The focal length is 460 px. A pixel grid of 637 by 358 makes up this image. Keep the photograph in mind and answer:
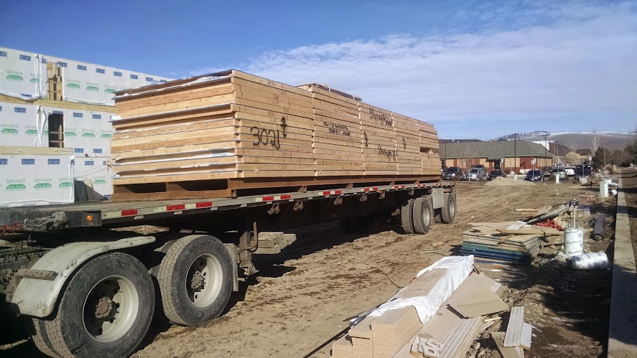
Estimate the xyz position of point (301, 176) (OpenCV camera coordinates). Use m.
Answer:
(-0.31, -0.05, 8.24)

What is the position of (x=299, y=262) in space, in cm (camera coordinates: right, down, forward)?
(-41, 182, 1005)

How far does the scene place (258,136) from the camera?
7119 mm

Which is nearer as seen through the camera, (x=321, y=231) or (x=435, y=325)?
(x=435, y=325)

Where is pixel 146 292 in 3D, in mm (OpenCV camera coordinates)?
(-1922, 1265, 5135)

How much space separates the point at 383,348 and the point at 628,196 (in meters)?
22.1

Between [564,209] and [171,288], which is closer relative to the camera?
[171,288]

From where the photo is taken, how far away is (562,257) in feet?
29.3

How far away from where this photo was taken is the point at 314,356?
4.97 m

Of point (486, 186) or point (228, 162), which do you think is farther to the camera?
point (486, 186)

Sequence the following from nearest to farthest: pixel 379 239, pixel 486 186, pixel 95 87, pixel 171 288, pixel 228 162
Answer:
pixel 171 288, pixel 228 162, pixel 379 239, pixel 95 87, pixel 486 186

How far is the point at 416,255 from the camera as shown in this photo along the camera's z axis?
35.0 ft

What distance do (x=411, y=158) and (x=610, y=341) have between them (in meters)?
9.47

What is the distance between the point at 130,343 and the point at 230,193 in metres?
2.48

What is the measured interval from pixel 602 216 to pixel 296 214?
36.7 feet

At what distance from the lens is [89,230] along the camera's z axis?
525 centimetres

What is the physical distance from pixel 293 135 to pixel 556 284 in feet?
16.5

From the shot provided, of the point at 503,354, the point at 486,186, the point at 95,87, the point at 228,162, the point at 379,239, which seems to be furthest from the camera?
the point at 486,186

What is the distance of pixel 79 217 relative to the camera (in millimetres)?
4618

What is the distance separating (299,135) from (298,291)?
2.74 meters

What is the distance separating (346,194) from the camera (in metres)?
9.58

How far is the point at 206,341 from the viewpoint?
5.46 m

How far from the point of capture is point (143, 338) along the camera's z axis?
17.0 feet
